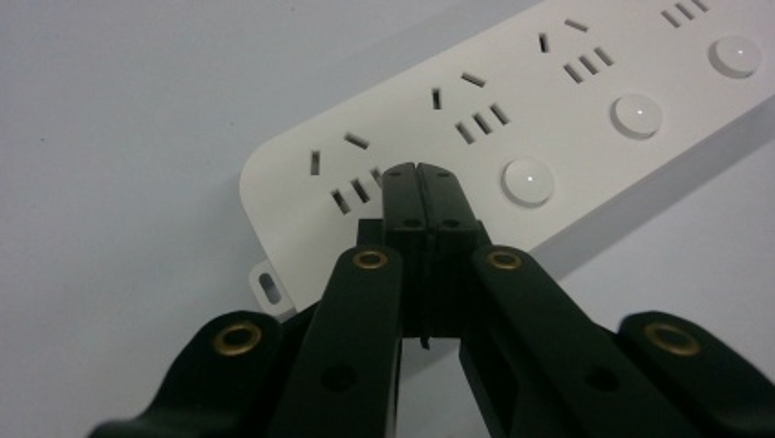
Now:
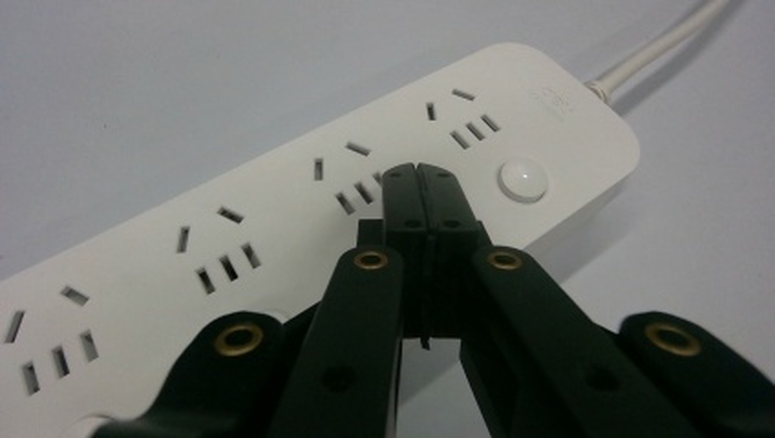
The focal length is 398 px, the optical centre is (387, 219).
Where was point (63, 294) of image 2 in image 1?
[343, 140]
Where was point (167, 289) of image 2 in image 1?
[432, 139]
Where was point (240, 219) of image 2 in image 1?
[478, 85]
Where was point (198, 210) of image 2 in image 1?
[442, 75]
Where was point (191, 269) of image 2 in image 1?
[448, 123]
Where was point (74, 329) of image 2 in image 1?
[362, 167]
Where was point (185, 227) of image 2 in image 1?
[434, 89]
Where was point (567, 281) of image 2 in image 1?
[736, 164]
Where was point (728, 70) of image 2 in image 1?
out of view
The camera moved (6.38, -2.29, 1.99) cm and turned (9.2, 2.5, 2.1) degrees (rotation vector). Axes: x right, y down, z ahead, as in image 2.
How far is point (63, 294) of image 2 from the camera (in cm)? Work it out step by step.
Match in image 1: (343, 140)
Lens distortion: small
Without the rotation = (343, 140) rotated by (-9.2, -2.5, -2.1) degrees = (325, 207)
Parallax in x = 325 - 63 = 262 px
Pixels from centre = 325 - 387 = -62 px
Depth = (focal length * move right - pixels from centre * move ahead) / parallax = (398 * 6.38 - (-62) * 1.99) / 262 = (2539.24 - (-123.38)) / 262 = 2662.62 / 262 = 10.2 cm
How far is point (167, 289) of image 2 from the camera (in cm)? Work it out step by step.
Match in image 1: (432, 139)
Lens distortion: small
Without the rotation = (432, 139) rotated by (-9.2, -2.5, -2.1) degrees = (412, 203)
Parallax in x = 412 - 167 = 245 px
Pixels from centre = 412 - 387 = 25 px
Depth = (focal length * move right - pixels from centre * move ahead) / parallax = (398 * 6.38 - 25 * 1.99) / 245 = (2539.24 - 49.75) / 245 = 2489.49 / 245 = 10.2 cm
